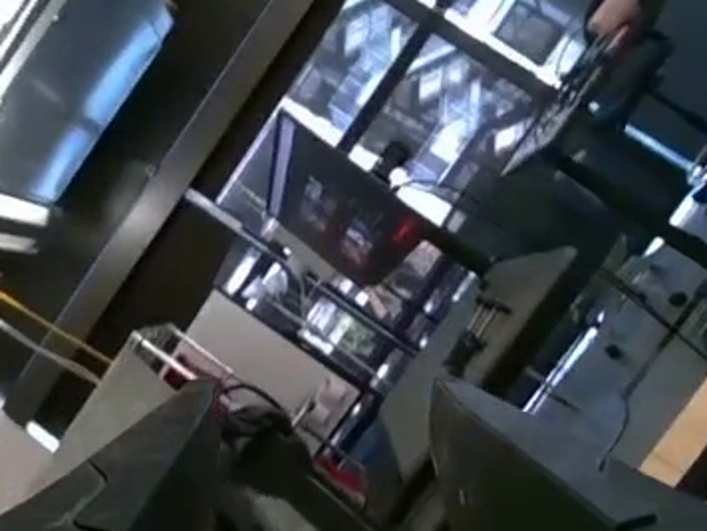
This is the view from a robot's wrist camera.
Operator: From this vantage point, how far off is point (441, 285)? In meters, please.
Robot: 3.635 m
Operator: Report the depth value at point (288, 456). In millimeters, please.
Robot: 657 mm
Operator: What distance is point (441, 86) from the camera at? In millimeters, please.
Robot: 3579 mm
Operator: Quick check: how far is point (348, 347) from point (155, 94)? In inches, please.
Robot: 68.3 in
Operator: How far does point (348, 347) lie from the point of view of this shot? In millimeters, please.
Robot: 3513 mm
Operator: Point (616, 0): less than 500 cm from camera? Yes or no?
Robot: Yes
